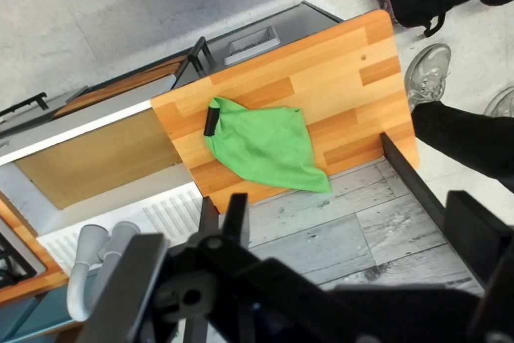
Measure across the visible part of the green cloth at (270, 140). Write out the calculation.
Real size ≈ 12.5 cm
Opposite edges: (264, 184), (275, 107)
Size in the image = √((275 - 264)² + (184 - 107)²) = 78 px
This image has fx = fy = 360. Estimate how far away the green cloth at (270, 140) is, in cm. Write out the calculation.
Depth = focal length · real size / size in the image = 360 · 12.5 / 78 = 57.7 cm
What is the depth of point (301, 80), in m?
0.564
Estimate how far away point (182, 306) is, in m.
0.112
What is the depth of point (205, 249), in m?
0.110
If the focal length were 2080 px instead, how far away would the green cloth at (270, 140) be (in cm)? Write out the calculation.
Depth = focal length · real size / size in the image = 2080 · 12.5 / 78 = 333.3 cm
